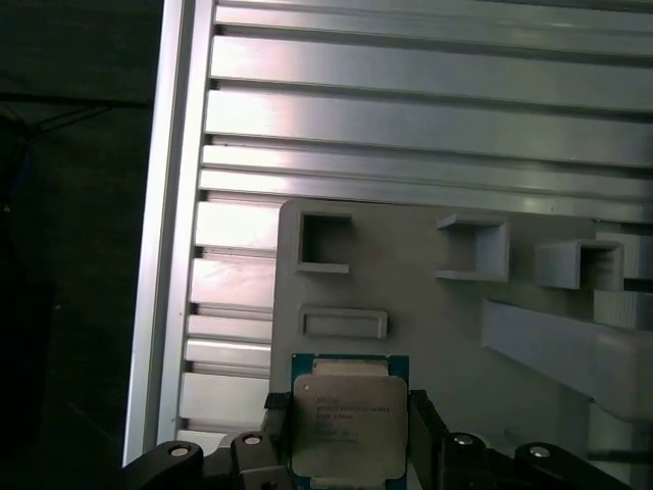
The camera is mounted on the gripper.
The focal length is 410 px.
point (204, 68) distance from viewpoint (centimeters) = 28.7
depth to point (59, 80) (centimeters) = 116.2
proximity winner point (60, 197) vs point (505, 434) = point (505, 434)
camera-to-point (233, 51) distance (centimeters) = 28.8
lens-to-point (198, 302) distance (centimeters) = 28.4
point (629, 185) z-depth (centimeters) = 28.4
